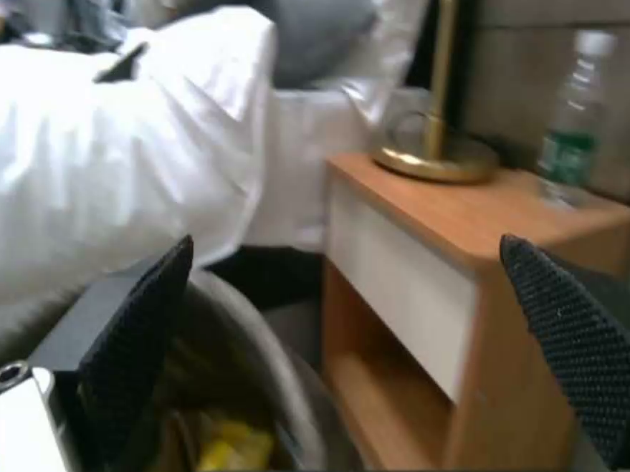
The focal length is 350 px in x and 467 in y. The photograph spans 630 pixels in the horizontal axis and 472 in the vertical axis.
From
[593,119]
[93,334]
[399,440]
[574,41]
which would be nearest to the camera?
[93,334]

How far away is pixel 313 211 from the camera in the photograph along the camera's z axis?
2.373 feet

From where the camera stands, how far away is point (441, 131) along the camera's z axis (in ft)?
2.058

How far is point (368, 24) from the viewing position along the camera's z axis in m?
0.630

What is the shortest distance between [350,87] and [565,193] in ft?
1.284

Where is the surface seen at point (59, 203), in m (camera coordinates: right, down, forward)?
(-0.386, -0.037, 0.520)

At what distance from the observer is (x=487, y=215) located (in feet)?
1.555

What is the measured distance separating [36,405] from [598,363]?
0.117 m

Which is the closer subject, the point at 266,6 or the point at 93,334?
the point at 93,334

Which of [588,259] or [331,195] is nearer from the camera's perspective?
[588,259]

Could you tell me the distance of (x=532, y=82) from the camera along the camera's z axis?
0.627 metres

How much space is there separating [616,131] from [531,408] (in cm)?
34.1

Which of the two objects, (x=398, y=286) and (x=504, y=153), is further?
(x=504, y=153)

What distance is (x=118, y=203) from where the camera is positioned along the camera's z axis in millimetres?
544

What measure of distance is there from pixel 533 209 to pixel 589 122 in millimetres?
106

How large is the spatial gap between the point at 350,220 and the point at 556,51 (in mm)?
410

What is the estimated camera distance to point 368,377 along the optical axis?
799 mm

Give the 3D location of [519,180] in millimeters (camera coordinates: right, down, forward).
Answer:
(349, -71, 590)

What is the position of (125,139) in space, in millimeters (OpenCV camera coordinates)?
(-299, -114, 544)

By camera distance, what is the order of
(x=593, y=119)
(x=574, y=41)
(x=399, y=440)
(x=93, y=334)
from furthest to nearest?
(x=399, y=440), (x=574, y=41), (x=593, y=119), (x=93, y=334)

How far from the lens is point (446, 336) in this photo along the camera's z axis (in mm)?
453

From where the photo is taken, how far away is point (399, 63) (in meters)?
0.722

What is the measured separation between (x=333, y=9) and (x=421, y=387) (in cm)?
61.9
